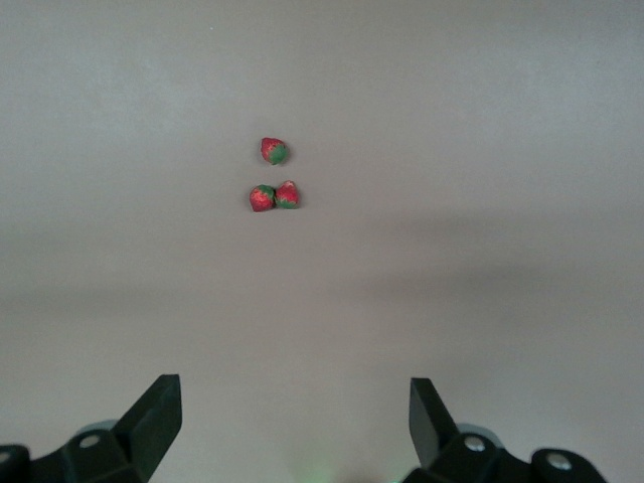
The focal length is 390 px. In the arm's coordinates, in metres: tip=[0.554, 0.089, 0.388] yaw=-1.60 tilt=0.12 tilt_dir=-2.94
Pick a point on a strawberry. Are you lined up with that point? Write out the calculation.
Strawberry: pixel (274, 148)
Spot straight below the gripper: (306, 221)
Gap right in the image ≈ -0.038 m
Gap up in the image ≈ 0.099 m
Image right, in the arm's axes = (cos(yaw), sin(yaw)) = (cos(-1.60), sin(-1.60)) = (-0.029, -1.000)
Image up, in the arm's axes = (-sin(yaw), cos(yaw)) = (1.000, -0.029)
Move = gap right · image right + gap up · image up = -0.038 · (-0.029, -1.000) + 0.099 · (1.000, -0.029) = (0.100, 0.035) m
Target = tip + move = (0.554, 0.089) + (0.100, 0.035) = (0.654, 0.124) m
Length of the move = √(0.100² + 0.035²) = 0.106 m
Lined up (within 0.02 m)? 0.106 ≥ 0.02, so no
